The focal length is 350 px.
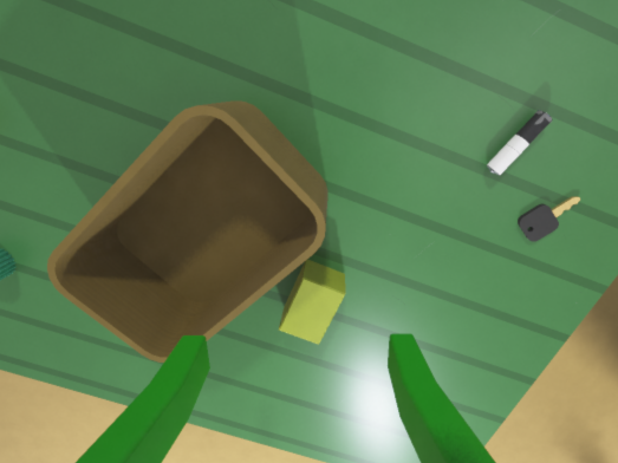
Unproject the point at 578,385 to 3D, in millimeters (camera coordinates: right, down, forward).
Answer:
(1077, 613, 1351)

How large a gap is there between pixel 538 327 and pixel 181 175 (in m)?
0.295

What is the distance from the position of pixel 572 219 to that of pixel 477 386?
161 millimetres

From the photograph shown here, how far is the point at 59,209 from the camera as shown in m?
0.261

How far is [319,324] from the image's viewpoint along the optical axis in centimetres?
24.9

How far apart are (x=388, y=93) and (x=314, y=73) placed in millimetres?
47

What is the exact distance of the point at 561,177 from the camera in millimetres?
224

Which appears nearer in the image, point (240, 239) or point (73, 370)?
point (240, 239)

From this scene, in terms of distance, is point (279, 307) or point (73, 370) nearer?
point (279, 307)

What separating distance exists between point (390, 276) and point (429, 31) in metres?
0.167

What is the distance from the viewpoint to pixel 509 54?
0.198 m

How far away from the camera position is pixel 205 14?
20.4cm

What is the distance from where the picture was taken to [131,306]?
0.779 ft

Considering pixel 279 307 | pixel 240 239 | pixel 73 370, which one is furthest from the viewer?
pixel 73 370

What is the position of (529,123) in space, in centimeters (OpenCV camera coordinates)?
(13.8, -6.7, 20.5)

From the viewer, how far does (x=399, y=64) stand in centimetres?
20.5

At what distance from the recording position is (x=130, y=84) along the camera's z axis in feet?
0.730
